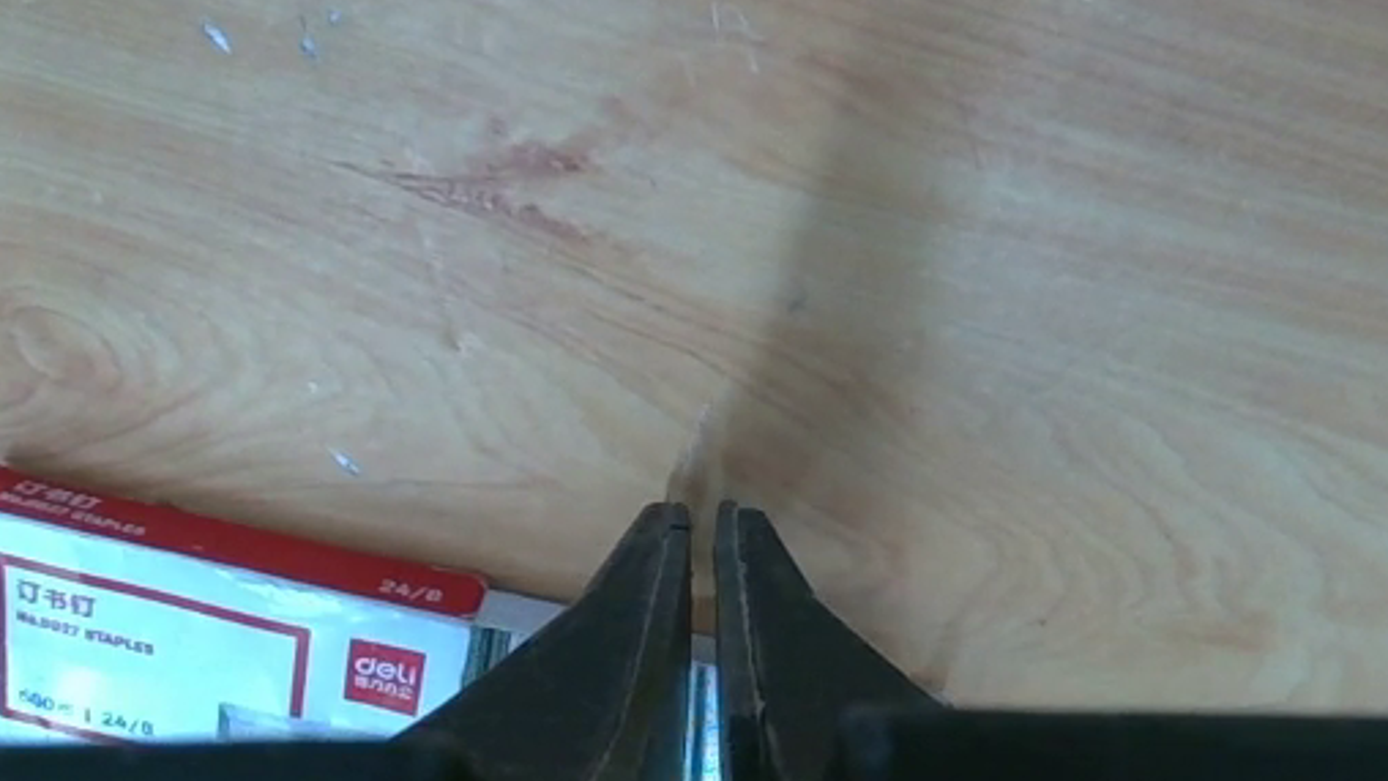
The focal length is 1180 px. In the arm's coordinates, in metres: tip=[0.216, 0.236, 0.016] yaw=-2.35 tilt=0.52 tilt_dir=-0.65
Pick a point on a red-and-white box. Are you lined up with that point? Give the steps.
Red-and-white box: pixel (162, 623)
Where the gripper would land: (659, 522)
Error right in the picture ~ -0.064 m
Error up in the picture ~ -0.011 m
Picture right, in the arm's axes = (cos(yaw), sin(yaw)) = (cos(-2.35), sin(-2.35)) = (-0.703, -0.711)
Picture up, in the arm's axes = (-sin(yaw), cos(yaw)) = (0.711, -0.703)
Move = error right * picture right + error up * picture up = -0.064 * (-0.703, -0.711) + (-0.011) * (0.711, -0.703) = (0.037, 0.053) m
Goal = tip + move = (0.216, 0.236) + (0.037, 0.053) = (0.253, 0.289) m
Length of the move = sqrt(0.037**2 + 0.053**2) = 0.065 m
Lined up (within 0.02 m)? 0.065 >= 0.02, so no
